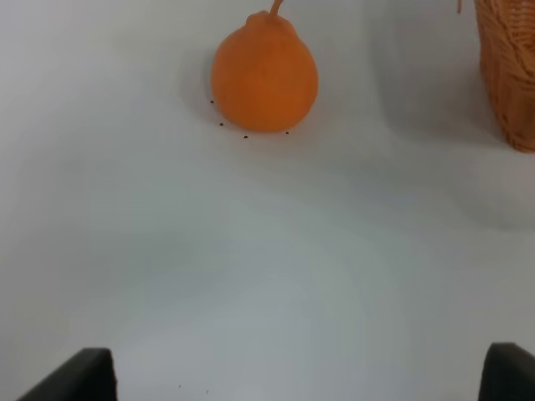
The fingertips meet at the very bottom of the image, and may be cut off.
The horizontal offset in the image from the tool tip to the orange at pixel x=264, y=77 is 15 mm to the left.
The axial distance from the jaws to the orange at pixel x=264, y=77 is 355 mm.
